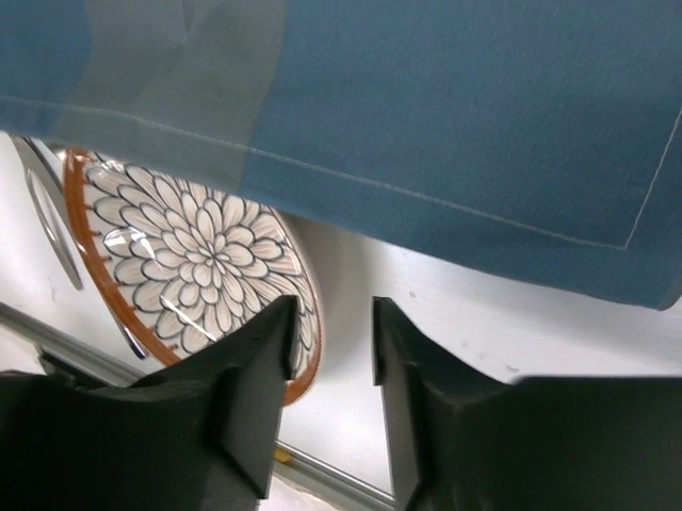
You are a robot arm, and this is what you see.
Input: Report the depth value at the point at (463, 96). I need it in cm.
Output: approximately 16.5 centimeters
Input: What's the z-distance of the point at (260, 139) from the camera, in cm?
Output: approximately 18.6 centimeters
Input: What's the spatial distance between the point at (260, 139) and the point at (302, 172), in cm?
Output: approximately 2.5 centimeters
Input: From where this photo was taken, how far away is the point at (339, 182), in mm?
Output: approximately 182 millimeters
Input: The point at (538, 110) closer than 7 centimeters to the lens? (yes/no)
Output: no
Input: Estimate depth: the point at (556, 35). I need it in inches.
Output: approximately 5.6 inches
